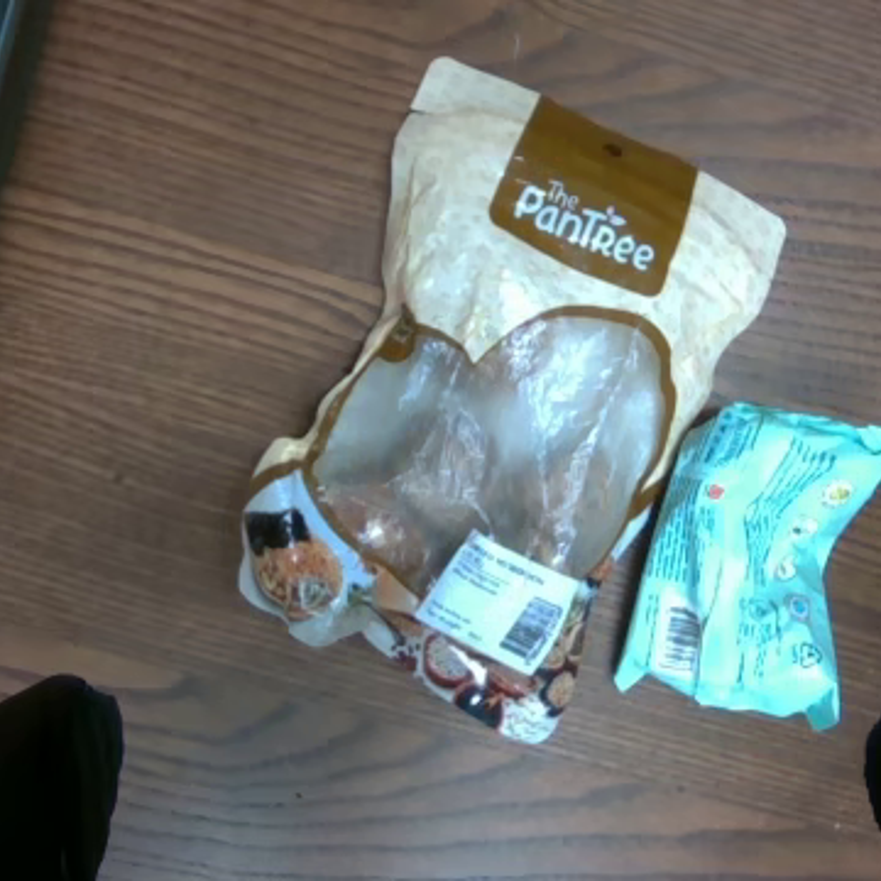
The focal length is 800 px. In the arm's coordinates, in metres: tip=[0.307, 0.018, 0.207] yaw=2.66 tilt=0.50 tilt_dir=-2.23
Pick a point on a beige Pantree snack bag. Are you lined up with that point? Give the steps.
Beige Pantree snack bag: pixel (444, 515)
Where the gripper would land: (434, 558)
Offset right in the picture: about 0.004 m
Offset up in the picture: about 0.014 m
Picture right, in the arm's axes = (cos(yaw), sin(yaw)) = (cos(2.66), sin(2.66)) = (-0.886, 0.463)
Picture up, in the arm's axes = (-sin(yaw), cos(yaw)) = (-0.463, -0.886)
Move = offset right * picture right + offset up * picture up = 0.004 * (-0.886, 0.463) + 0.014 * (-0.463, -0.886) = (-0.010, -0.011) m
Goal = tip + move = (0.307, 0.018) + (-0.010, -0.011) = (0.297, 0.007) m
Distance to move = sqrt((-0.010)^2 + (-0.011)^2) = 0.015 m
Lined up (within 0.02 m)? 0.015 < 0.02, so yes
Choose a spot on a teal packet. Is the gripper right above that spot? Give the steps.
Teal packet: pixel (781, 473)
Where the gripper would land: (434, 558)
Offset right in the picture: about 0.125 m
Offset up in the picture: about 0.030 m
Picture right, in the arm's axes = (cos(yaw), sin(yaw)) = (cos(2.66), sin(2.66)) = (-0.886, 0.463)
Picture up, in the arm's axes = (-sin(yaw), cos(yaw)) = (-0.463, -0.886)
Move = offset right * picture right + offset up * picture up = 0.125 * (-0.886, 0.463) + 0.030 * (-0.463, -0.886) = (-0.125, 0.031) m
Goal = tip + move = (0.307, 0.018) + (-0.125, 0.031) = (0.182, 0.049) m
Distance to move = sqrt((-0.125)^2 + 0.031^2) = 0.129 m
Lined up (within 0.02 m)? 0.129 >= 0.02, so no
